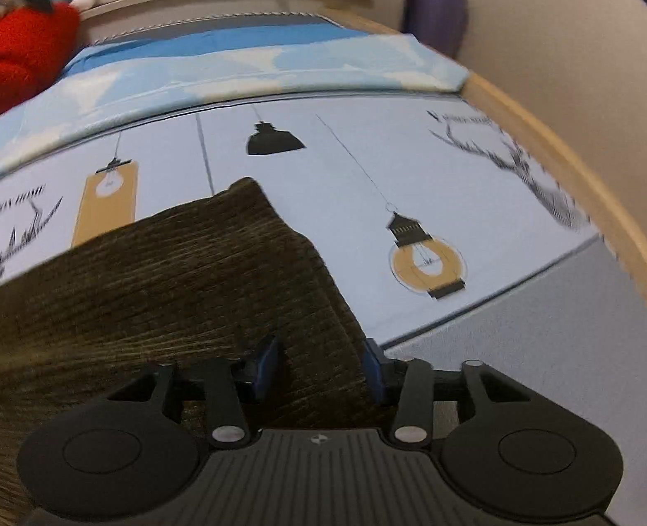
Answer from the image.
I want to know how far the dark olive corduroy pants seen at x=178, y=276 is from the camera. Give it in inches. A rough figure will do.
6in
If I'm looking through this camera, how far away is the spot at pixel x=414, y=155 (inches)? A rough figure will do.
13in
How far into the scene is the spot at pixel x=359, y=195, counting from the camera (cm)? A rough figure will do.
26cm
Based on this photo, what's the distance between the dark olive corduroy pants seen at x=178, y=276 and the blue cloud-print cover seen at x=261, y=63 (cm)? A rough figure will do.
47cm
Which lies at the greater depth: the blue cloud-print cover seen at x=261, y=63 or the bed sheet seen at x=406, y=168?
the blue cloud-print cover
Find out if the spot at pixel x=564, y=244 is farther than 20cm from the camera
yes
